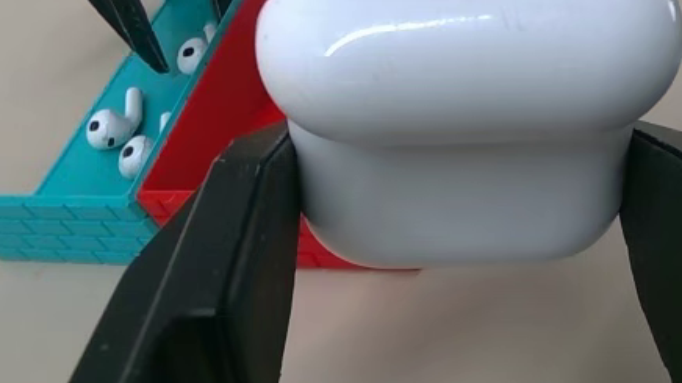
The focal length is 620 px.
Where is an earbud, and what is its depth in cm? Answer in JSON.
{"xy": [110, 128], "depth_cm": 21.3}
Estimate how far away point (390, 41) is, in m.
0.07
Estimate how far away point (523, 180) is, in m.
0.09
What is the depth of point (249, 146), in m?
0.08
